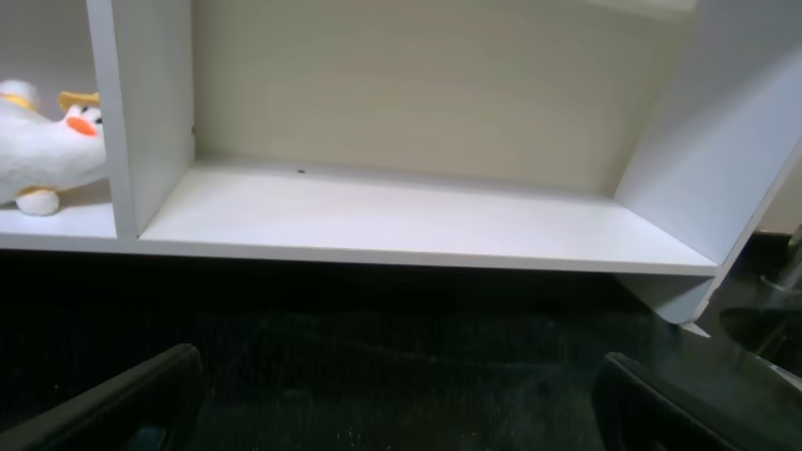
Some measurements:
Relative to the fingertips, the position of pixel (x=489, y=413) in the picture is lower.
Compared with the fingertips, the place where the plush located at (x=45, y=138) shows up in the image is higher.
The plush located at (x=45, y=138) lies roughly 32.7 centimeters from the fingertips.
